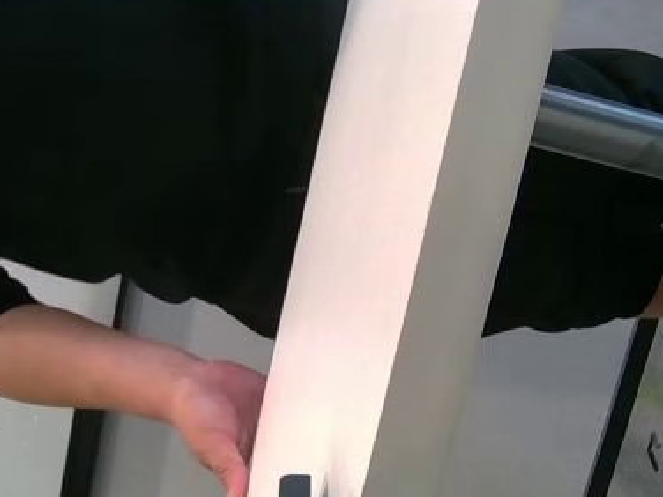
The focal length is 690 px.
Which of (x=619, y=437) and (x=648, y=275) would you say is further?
(x=619, y=437)

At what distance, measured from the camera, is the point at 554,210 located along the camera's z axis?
28.07 inches

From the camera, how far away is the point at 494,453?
1362 millimetres

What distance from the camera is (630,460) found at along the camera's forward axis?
4.286ft

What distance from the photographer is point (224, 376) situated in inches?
21.19

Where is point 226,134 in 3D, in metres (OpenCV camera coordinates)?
(-0.094, -0.100, 0.628)

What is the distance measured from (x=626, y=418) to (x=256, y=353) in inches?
29.06

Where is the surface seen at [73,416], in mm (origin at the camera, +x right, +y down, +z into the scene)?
(-476, 310, 1230)

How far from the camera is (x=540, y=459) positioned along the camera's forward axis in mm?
1377

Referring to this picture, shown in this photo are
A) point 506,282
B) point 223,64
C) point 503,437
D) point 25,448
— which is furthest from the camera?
point 503,437

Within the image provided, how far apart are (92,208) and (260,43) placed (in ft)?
0.694

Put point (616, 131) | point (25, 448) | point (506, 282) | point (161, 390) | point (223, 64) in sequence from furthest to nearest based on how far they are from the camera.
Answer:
point (25, 448), point (506, 282), point (223, 64), point (161, 390), point (616, 131)

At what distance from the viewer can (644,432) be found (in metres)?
1.288

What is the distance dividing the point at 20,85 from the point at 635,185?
23.25 inches

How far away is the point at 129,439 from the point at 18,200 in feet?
2.516

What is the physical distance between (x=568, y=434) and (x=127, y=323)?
2.930 feet

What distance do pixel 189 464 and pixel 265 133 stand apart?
33.08 inches

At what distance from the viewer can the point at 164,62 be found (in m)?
0.602

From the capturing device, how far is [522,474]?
1375 millimetres

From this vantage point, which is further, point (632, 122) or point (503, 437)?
point (503, 437)

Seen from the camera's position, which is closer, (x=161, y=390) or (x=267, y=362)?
(x=161, y=390)

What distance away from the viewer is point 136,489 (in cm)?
125.6

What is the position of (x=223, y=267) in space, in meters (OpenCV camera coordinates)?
(-0.108, 0.019, 0.686)
